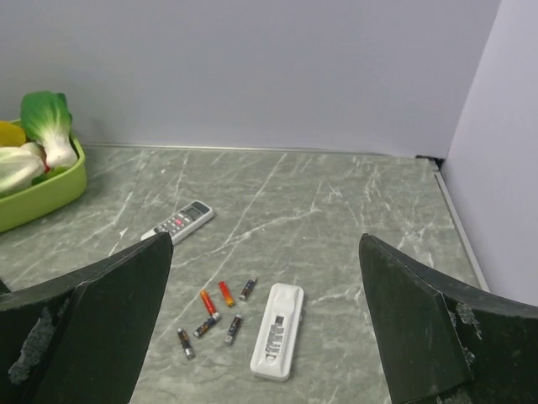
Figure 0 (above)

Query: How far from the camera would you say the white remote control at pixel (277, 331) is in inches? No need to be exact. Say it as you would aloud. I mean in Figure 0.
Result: seventeen inches
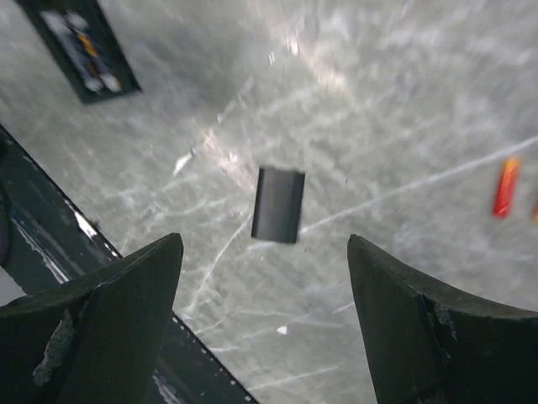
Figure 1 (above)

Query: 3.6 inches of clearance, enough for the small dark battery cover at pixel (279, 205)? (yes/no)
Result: yes
